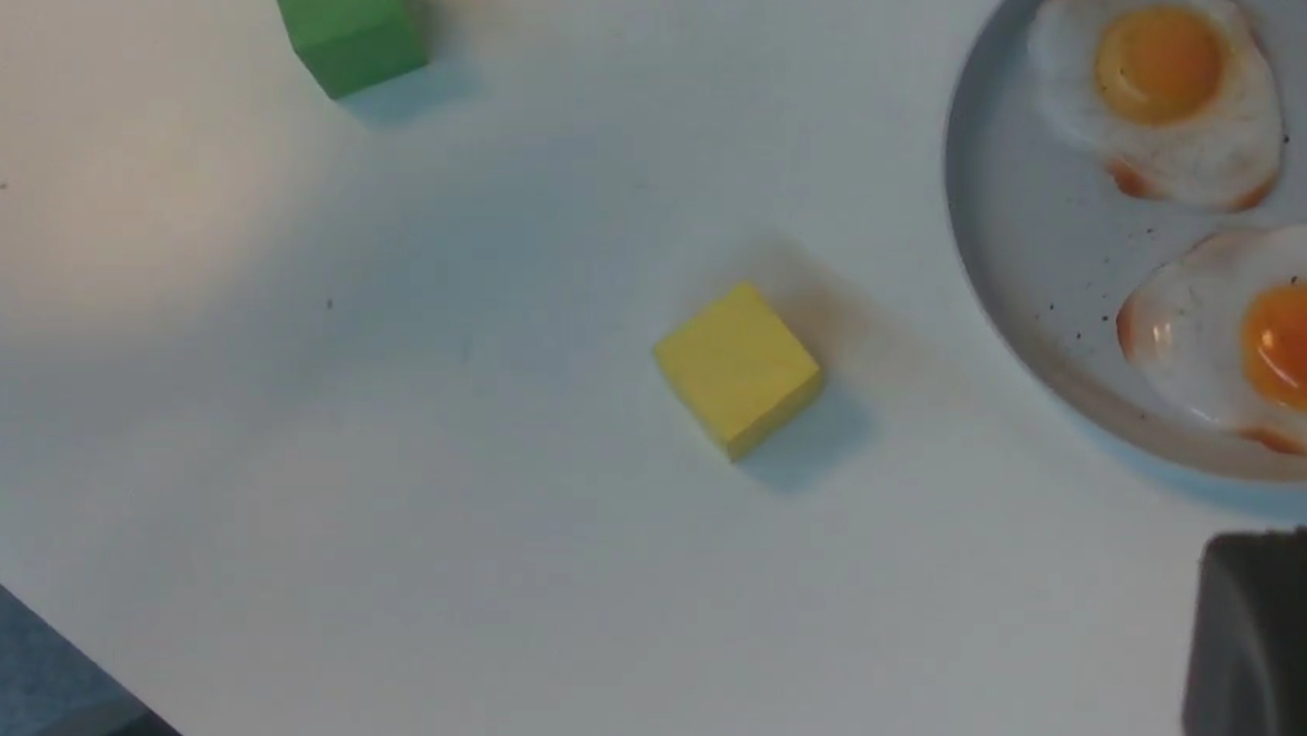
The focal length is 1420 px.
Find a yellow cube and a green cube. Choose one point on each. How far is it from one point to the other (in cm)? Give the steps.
Yellow cube: at (742, 371), depth ~ 39.7 cm
Green cube: at (354, 35), depth ~ 43.2 cm
Offset across the image ~ 15.5 cm
Depth offset = 43.2 - 39.7 = 3.5 cm
Total distance = sqrt(offset across the image**2 + depth offset**2) = sqrt(15.5**2 + 3.5**2) = 15.9 cm
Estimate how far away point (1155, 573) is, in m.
0.410
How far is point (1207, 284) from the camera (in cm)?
42.3
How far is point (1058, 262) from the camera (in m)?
0.434
